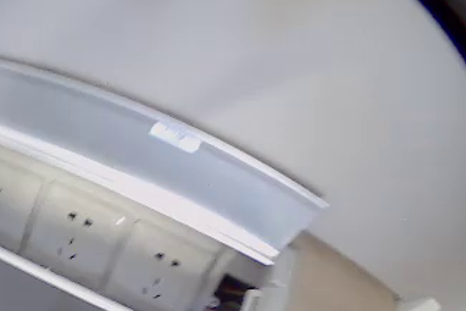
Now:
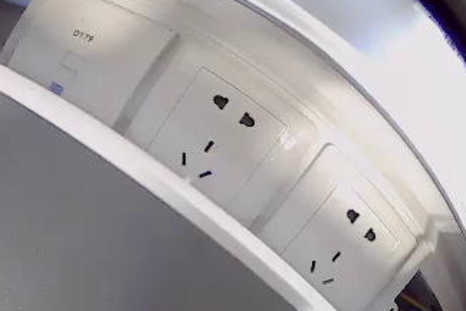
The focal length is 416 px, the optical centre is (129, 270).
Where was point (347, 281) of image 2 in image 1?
[170, 293]
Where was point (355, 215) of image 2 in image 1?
[160, 255]
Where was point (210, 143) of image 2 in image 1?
[72, 239]
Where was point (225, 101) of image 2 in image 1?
[74, 215]
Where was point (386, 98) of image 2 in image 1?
[146, 194]
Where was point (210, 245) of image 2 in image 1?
[58, 289]
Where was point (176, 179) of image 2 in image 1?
[44, 270]
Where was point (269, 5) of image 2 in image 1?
[80, 166]
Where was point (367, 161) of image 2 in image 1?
[165, 222]
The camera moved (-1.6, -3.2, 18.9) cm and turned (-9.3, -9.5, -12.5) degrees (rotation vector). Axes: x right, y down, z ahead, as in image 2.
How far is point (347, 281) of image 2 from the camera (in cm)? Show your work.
Match in image 1: (170, 293)
Lens distortion: too large to triangulate
Depth ≈ 19.4 cm
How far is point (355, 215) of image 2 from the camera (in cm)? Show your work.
Match in image 1: (160, 255)
Lens distortion: too large to triangulate
Depth ≈ 17.9 cm
